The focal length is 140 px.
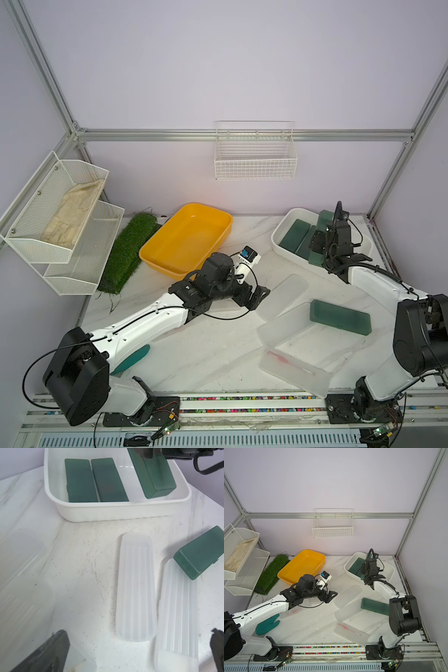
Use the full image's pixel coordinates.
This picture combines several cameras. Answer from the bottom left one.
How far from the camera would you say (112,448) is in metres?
0.453

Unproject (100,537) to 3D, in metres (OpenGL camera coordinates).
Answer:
(-0.025, 0.050, -0.361)

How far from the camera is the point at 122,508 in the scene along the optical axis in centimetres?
34.3

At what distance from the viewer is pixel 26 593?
0.958ft

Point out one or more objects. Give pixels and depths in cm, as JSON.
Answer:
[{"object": "inner boxed case", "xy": [109, 480], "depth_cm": 41.0}, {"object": "outer boxed case", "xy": [78, 480], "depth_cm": 40.4}, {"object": "marbled table", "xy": [84, 563], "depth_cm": 33.0}, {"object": "white storage box", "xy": [117, 508], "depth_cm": 34.0}, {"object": "loose green case", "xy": [203, 551], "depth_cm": 30.3}]

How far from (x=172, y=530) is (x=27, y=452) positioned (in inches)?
17.75

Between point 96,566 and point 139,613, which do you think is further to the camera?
point 96,566

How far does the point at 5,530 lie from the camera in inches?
14.21

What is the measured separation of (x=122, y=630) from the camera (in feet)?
0.849

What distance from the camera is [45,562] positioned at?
1.076 feet

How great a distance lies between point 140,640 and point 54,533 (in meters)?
0.282

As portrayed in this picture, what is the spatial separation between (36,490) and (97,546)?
0.221 m

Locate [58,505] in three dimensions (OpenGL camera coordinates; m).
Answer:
(-0.107, 0.106, -0.328)

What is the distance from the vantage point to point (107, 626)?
10.74 inches

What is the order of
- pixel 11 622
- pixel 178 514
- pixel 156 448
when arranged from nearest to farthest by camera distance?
pixel 156 448
pixel 11 622
pixel 178 514

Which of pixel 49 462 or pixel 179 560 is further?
pixel 49 462

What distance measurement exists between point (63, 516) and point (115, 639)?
0.904 ft

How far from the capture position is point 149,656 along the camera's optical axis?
0.250 metres
